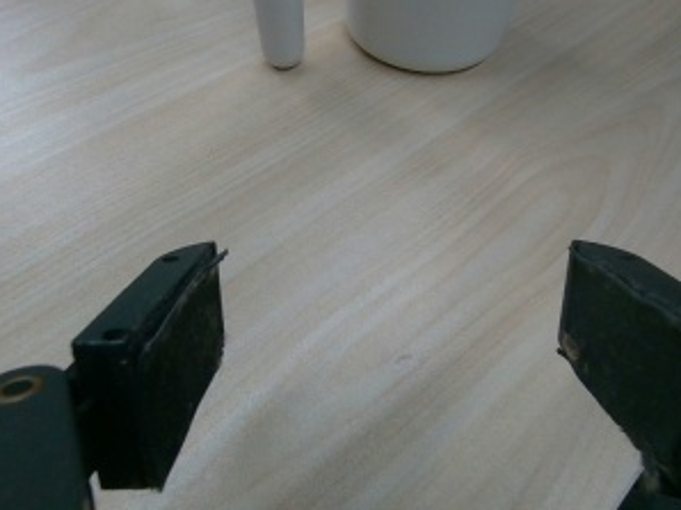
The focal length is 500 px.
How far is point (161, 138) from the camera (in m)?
0.179
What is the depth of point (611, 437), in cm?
12.5
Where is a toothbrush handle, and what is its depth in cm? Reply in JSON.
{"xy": [282, 24], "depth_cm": 18.4}
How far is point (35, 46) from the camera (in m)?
0.206
